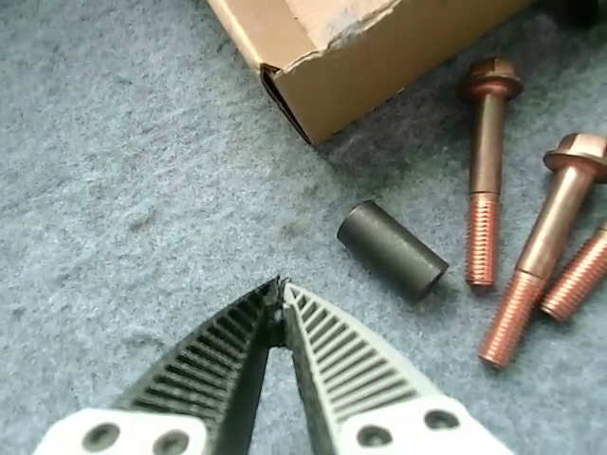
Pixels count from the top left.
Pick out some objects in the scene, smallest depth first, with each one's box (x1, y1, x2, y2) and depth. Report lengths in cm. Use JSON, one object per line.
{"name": "copper bolt", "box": [542, 220, 607, 322], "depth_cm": 12.4}
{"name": "cardboard box", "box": [209, 0, 533, 143], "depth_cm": 12.5}
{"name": "copper bolt", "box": [479, 134, 607, 368], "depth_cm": 12.5}
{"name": "black cylinder", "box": [337, 201, 449, 300], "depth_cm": 13.7}
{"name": "copper bolt", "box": [461, 58, 523, 287], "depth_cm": 14.1}

